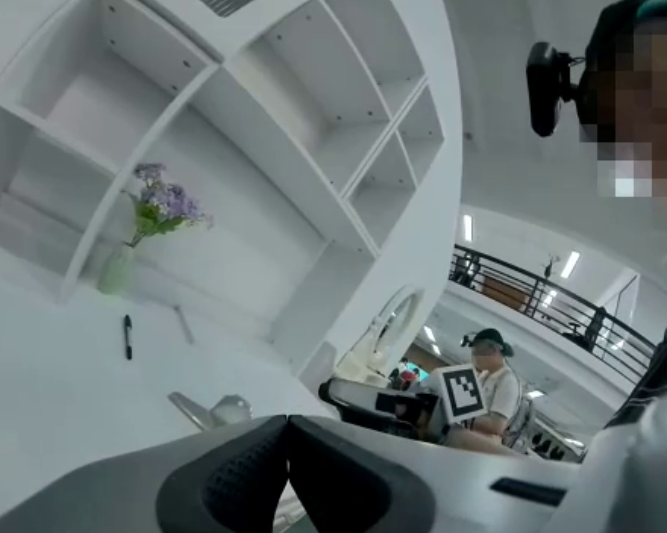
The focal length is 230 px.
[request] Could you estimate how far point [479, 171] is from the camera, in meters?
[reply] 4.77
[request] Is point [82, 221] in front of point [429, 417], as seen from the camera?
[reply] No
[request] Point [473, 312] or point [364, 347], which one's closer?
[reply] point [364, 347]
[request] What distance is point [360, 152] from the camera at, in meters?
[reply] 0.68
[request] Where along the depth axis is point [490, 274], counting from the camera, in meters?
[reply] 4.76
